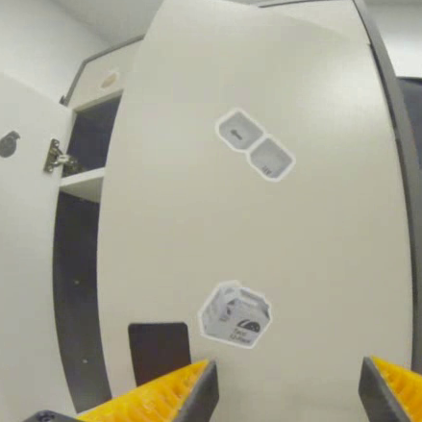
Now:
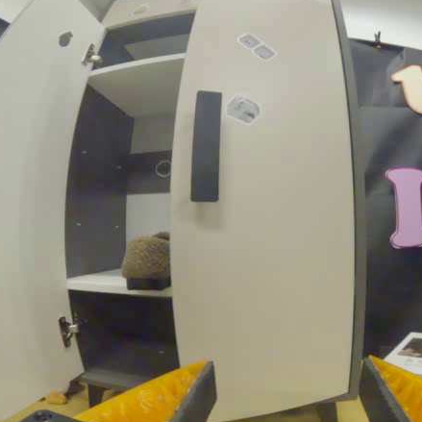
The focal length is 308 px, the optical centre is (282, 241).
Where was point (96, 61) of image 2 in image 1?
[66, 163]
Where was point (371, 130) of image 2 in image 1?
out of view
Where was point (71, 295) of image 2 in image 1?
out of view
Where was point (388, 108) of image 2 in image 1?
out of view
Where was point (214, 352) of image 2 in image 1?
out of view
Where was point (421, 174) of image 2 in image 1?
out of view
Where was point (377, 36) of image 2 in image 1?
out of view
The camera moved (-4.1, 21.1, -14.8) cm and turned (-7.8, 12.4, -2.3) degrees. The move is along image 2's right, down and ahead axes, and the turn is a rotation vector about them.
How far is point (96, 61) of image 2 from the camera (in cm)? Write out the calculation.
Same point in image 1: (66, 163)
Lens distortion: too large to triangulate
Estimated depth ~ 43.9 cm
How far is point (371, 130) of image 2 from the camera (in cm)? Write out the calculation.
Same point in image 1: out of view, so can't triangulate
Estimated depth ~ 97.3 cm
